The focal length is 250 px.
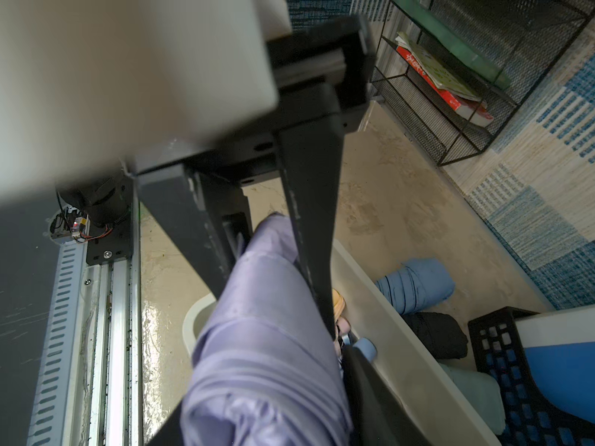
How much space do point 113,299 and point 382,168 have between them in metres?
0.635

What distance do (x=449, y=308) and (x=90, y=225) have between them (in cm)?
68.6

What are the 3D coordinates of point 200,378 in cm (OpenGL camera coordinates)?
(-2.5, -3.7, -6.4)

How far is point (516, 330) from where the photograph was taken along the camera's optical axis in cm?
37.4

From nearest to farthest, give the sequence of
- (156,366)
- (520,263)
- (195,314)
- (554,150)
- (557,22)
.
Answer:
(195,314)
(156,366)
(557,22)
(554,150)
(520,263)

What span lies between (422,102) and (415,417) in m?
0.690

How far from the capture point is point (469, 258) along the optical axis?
1.766 feet

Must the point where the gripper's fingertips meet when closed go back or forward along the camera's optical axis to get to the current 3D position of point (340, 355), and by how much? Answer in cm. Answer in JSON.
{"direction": "forward", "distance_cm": 26.0}

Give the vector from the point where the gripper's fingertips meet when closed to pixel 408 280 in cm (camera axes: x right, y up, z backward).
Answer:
(19.7, -4.3, -35.1)

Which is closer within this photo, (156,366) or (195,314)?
(195,314)

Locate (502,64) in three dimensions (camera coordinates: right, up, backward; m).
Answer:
(0.413, 0.299, -0.519)

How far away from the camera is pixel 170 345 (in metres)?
0.385

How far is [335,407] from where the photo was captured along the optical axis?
67 mm

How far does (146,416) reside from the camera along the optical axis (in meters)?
0.337

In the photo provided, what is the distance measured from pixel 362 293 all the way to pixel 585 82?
1.637 feet

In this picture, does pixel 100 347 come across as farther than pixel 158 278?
No

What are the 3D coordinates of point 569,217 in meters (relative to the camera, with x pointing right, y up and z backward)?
(0.504, 0.009, -0.483)

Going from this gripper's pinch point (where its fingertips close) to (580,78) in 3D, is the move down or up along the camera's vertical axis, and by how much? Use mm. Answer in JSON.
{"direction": "up", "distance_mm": 272}

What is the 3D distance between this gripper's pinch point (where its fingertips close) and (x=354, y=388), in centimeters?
2.7

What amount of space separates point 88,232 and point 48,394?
0.243 m

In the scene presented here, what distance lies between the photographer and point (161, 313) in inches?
16.06

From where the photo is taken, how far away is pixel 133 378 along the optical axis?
35.8 centimetres

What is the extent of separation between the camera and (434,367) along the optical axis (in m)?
0.276

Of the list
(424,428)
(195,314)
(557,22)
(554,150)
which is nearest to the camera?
(195,314)

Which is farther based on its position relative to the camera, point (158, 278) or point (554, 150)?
point (554, 150)

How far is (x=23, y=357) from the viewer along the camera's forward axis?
0.352 m

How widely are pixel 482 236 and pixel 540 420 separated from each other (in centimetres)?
34.5
